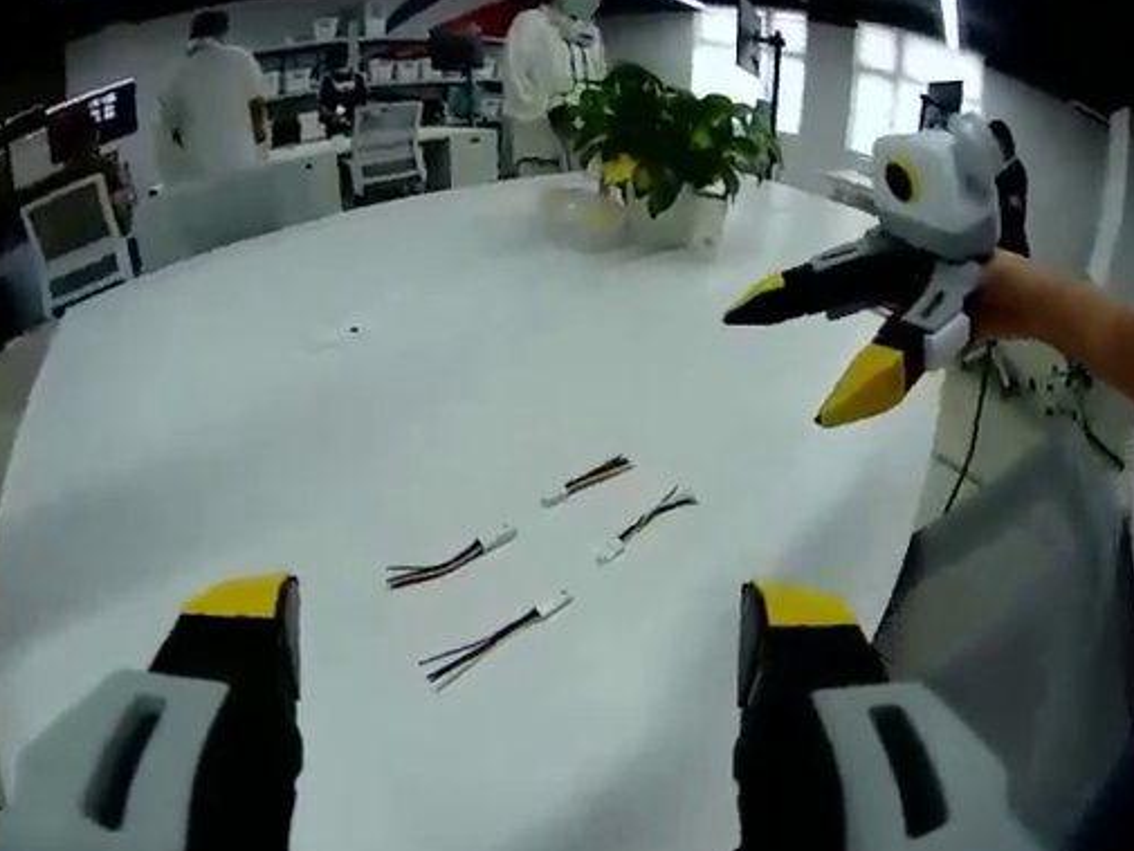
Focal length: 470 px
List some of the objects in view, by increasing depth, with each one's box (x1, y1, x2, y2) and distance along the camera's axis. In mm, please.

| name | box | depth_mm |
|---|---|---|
| short wire cable connector | [420, 591, 573, 689] | 223 |
| short wire cable connector | [386, 525, 516, 591] | 276 |
| green potted plant | [557, 63, 779, 245] | 694 |
| white office chair | [348, 101, 427, 202] | 2856 |
| computer monitor | [429, 27, 485, 74] | 3758 |

